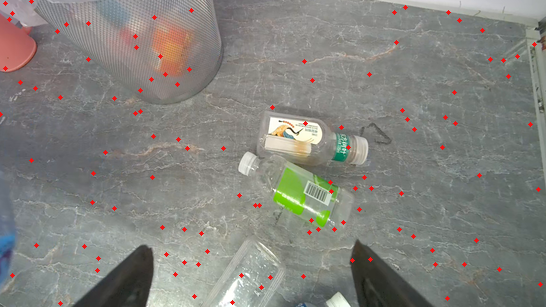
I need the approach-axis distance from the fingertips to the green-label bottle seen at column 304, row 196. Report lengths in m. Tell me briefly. About 0.162 m.
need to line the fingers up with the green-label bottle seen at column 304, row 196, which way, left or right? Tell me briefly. I'm going with right.
